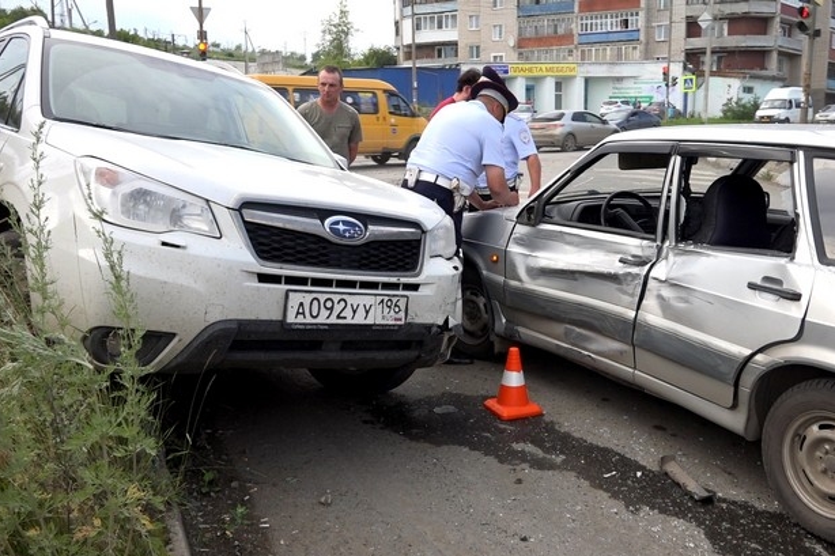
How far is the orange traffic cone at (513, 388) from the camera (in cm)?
428.9
